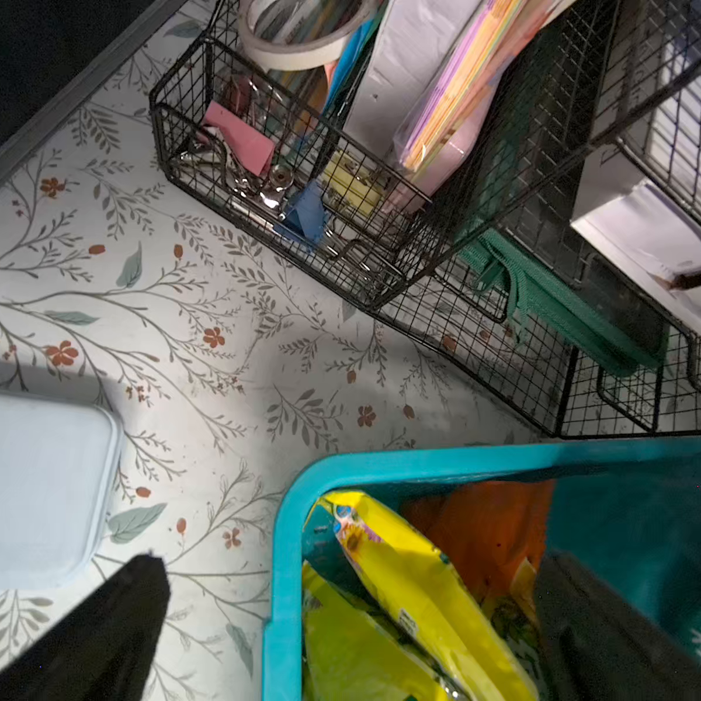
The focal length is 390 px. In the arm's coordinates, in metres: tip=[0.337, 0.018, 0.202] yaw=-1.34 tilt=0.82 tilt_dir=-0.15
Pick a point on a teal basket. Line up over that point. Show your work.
Teal basket: at (395, 475)
Spot straight below the gripper: (275, 527)
Error right in the image ≈ 0.059 m
Error up in the image ≈ 0.019 m
Image right, in the arm's axes = (cos(yaw), sin(yaw)) = (cos(-1.34), sin(-1.34)) = (0.229, -0.973)
Image up, in the arm's axes = (-sin(yaw), cos(yaw)) = (0.973, 0.229)
Move = error right × image right + error up × image up = 0.059 × (0.229, -0.973) + 0.019 × (0.973, 0.229) = (0.032, -0.053) m
Goal = tip + move = (0.337, 0.018) + (0.032, -0.053) = (0.369, -0.035) m
Length of the move = √(0.032² + (-0.053)²) = 0.062 m
Already lined up (within 0.02 m)? 0.062 ≥ 0.02, so no
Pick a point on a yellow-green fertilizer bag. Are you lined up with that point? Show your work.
Yellow-green fertilizer bag: at (406, 573)
Spot straight below the gripper: (275, 527)
Error right in the image ≈ 0.060 m
Error up in the image ≈ -0.021 m
Image right, in the arm's axes = (cos(yaw), sin(yaw)) = (cos(-1.34), sin(-1.34)) = (0.229, -0.973)
Image up, in the arm's axes = (-sin(yaw), cos(yaw)) = (0.973, 0.229)
Move = error right × image right + error up × image up = 0.060 × (0.229, -0.973) + (-0.021) × (0.973, 0.229) = (-0.007, -0.063) m
Goal = tip + move = (0.337, 0.018) + (-0.007, -0.063) = (0.330, -0.045) m
Length of the move = √((-0.007)² + (-0.063)²) = 0.063 m
Lined up (within 0.02 m)? 0.063 ≥ 0.02, so no
